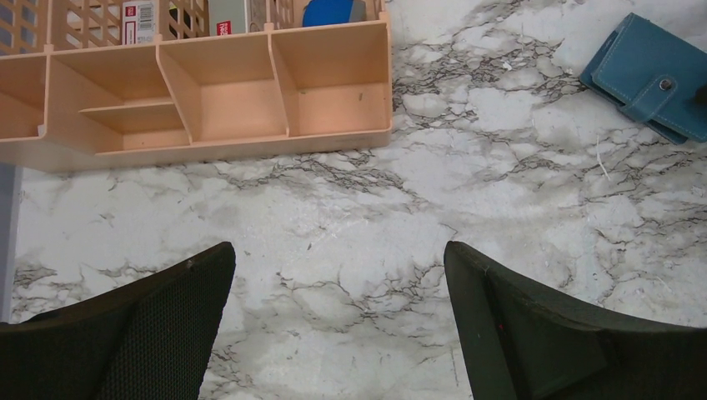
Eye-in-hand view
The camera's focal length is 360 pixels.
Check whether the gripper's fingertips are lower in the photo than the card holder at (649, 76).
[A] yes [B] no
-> A
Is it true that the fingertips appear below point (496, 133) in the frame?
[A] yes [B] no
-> A
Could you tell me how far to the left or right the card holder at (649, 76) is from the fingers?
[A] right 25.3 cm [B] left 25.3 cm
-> A
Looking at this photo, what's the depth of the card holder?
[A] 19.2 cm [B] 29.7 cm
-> B
